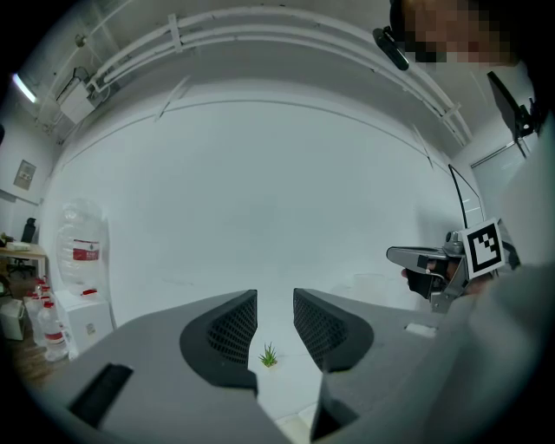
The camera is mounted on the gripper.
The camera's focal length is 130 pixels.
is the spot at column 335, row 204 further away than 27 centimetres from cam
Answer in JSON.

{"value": true}

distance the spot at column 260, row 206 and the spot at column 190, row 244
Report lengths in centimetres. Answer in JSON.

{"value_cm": 34.0}

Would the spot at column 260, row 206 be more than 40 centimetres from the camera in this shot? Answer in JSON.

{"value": true}

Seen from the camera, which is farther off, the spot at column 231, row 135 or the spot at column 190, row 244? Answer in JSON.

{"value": "spot at column 231, row 135"}

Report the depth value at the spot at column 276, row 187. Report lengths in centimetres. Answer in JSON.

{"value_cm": 57.2}

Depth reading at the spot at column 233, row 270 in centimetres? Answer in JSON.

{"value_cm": 48.1}

